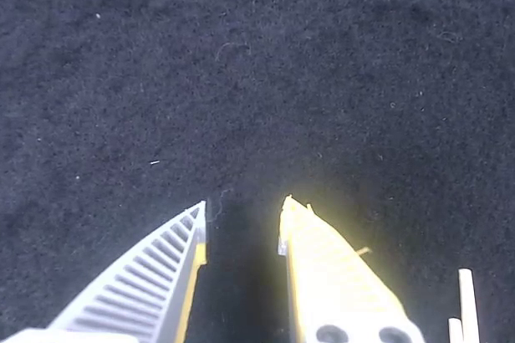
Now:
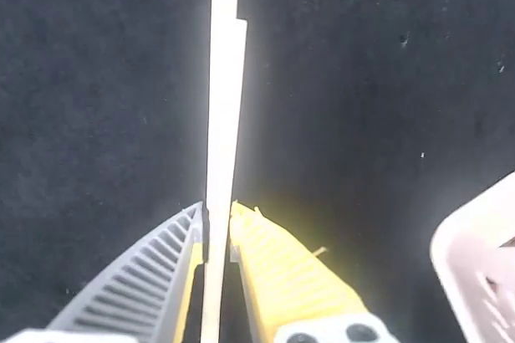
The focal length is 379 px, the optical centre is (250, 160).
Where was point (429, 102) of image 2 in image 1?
out of view
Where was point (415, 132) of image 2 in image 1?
out of view
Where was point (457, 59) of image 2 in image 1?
out of view
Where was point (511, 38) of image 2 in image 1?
out of view
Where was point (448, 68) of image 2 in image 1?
out of view
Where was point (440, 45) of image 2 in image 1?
out of view
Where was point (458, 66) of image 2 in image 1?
out of view
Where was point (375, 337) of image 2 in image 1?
on the gripper
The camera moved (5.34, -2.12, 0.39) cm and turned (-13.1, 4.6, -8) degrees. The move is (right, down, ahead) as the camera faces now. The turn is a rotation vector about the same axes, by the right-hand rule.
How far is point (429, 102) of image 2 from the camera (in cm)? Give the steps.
Same point in image 1: out of view, so can't triangulate
Estimated depth ≈ 16.6 cm
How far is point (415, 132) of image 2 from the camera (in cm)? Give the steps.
Same point in image 1: out of view, so can't triangulate
Estimated depth ≈ 16.8 cm
